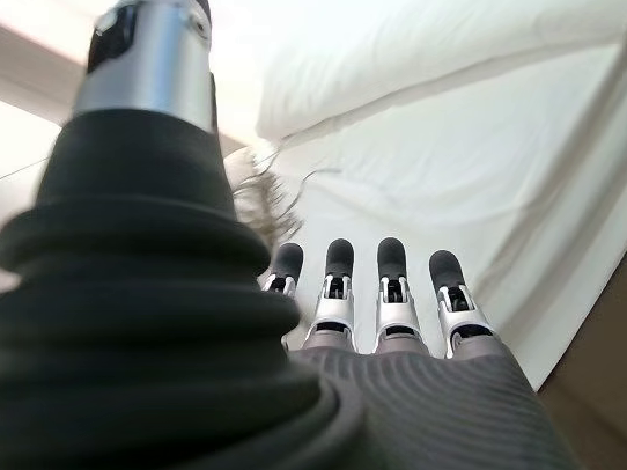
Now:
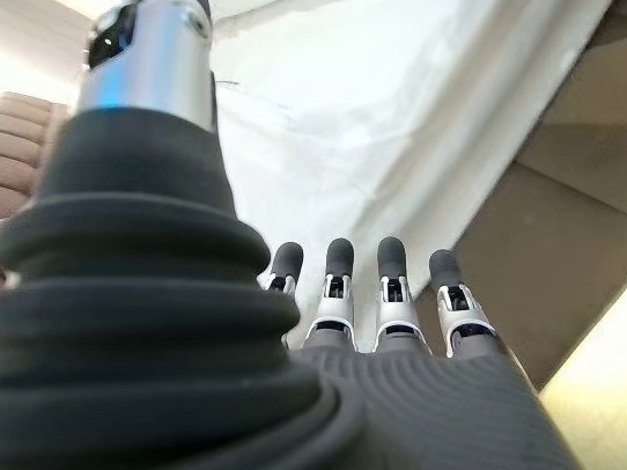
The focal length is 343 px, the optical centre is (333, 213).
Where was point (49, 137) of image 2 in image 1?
hidden
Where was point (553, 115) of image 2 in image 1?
out of view
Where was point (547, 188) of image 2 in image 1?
out of view
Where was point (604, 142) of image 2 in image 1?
out of view
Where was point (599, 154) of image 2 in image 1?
out of view
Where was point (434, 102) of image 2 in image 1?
[546, 177]
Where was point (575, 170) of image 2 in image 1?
out of view
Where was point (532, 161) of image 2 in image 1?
out of view
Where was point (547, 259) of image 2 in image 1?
out of view
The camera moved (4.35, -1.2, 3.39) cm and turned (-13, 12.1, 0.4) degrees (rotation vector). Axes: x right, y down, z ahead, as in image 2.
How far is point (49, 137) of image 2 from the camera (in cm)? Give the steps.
Match in image 1: hidden, so can't triangulate
Estimated depth ≈ 122.7 cm
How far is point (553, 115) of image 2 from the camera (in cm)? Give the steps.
Match in image 1: out of view, so can't triangulate
Estimated depth ≈ 40.3 cm
